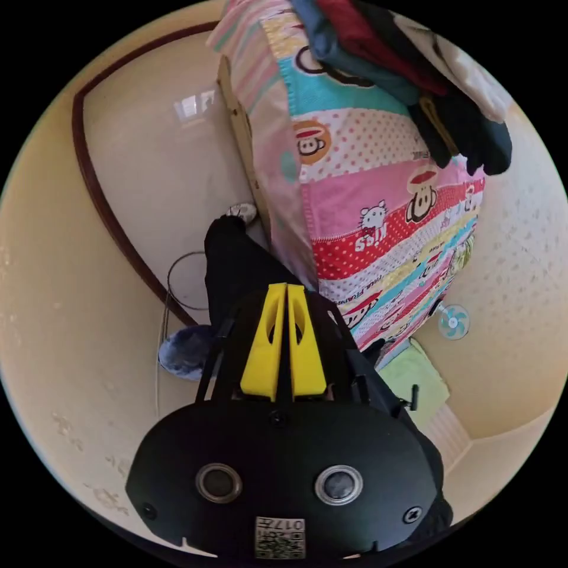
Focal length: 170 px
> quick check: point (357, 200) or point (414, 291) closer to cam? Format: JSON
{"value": "point (357, 200)"}
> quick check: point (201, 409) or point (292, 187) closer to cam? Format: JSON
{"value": "point (201, 409)"}
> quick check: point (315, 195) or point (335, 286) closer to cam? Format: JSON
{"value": "point (315, 195)"}
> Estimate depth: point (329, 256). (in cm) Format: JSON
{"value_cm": 31.9}
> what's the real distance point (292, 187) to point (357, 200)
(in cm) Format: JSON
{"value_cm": 11.6}
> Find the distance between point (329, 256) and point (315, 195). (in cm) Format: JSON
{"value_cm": 12.3}
